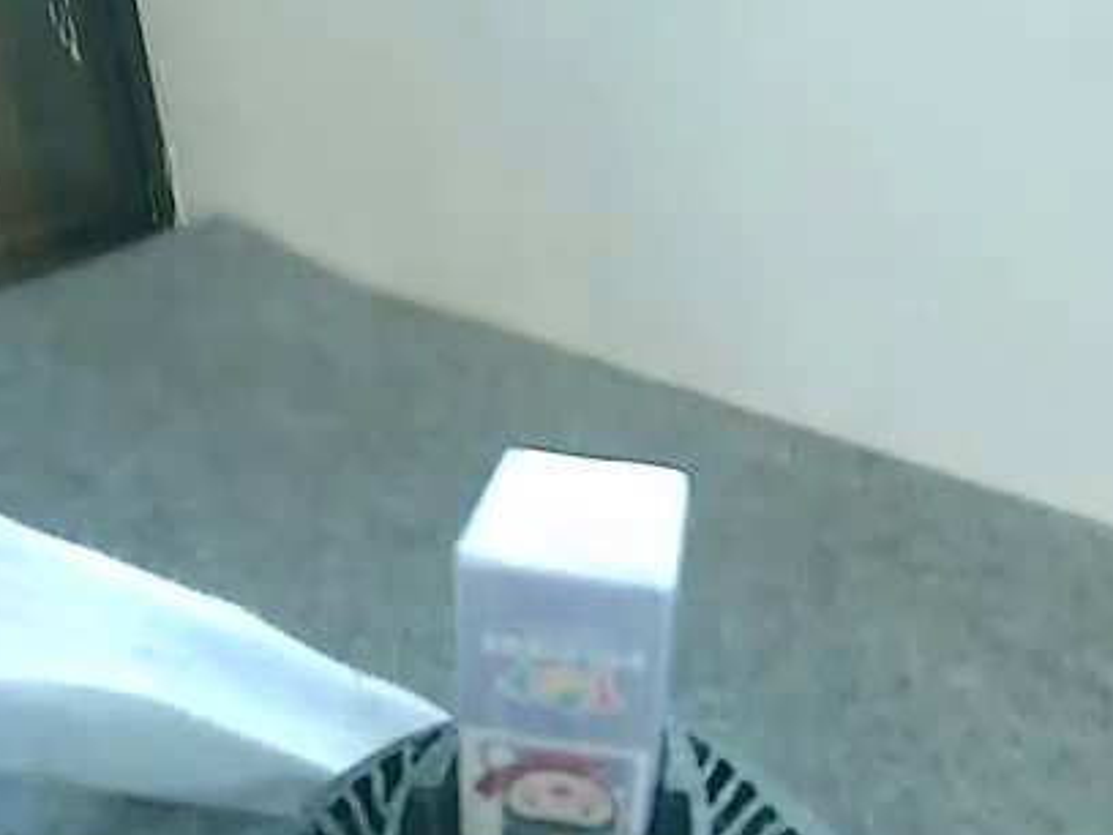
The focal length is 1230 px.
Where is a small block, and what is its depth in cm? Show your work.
Position in the image: (568, 738)
Endpoints: (458, 743), (662, 761)
Size in the image = sqrt((662 - 458)**2 + (761 - 743)**2) = 205 px
Real size ~ 1.9 cm
Distance = focal length * real size / size in the image = 1230 * 1.9 / 205 = 11.4 cm
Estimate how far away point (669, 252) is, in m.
0.521
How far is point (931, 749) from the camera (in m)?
0.356
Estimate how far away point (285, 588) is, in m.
0.421
